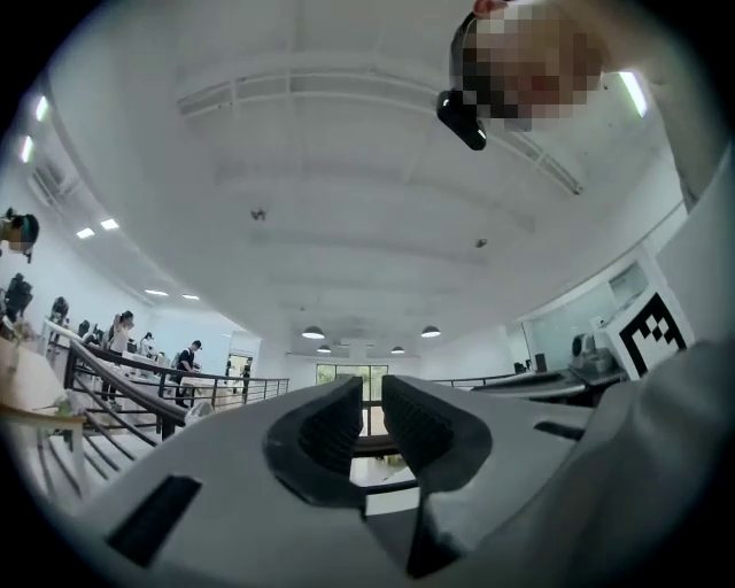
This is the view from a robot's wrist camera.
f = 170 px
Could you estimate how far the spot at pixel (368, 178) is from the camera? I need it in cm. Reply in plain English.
The z-distance from the camera to the spot at pixel (368, 178) is 235.4 cm.
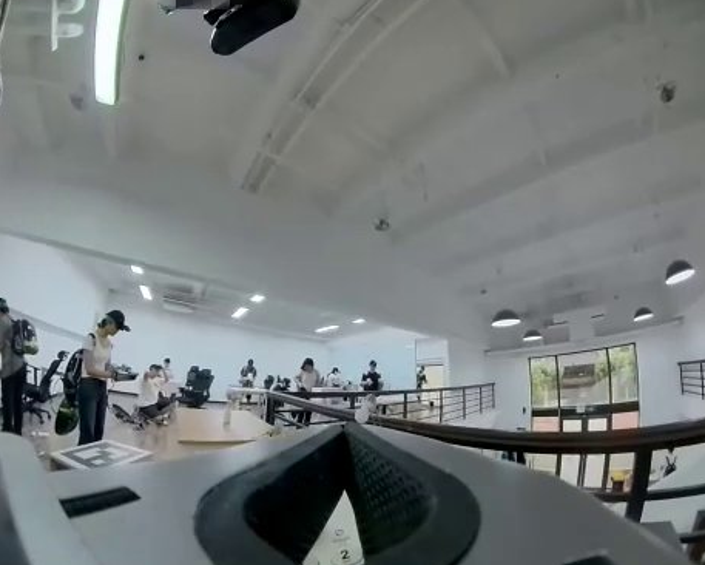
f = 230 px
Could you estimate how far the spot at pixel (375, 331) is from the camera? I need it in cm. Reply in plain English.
The z-distance from the camera to the spot at pixel (375, 331) is 778.5 cm.
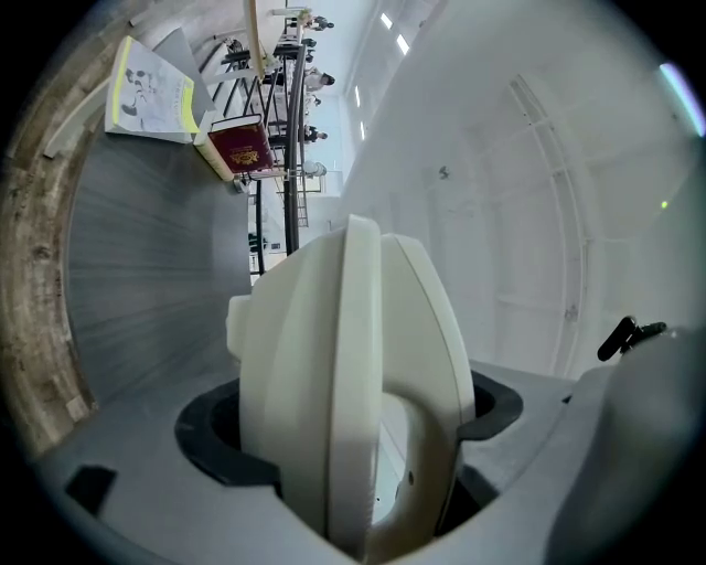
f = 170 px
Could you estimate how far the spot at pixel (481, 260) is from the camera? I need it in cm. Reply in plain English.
The z-distance from the camera to the spot at pixel (481, 260) is 249.5 cm.
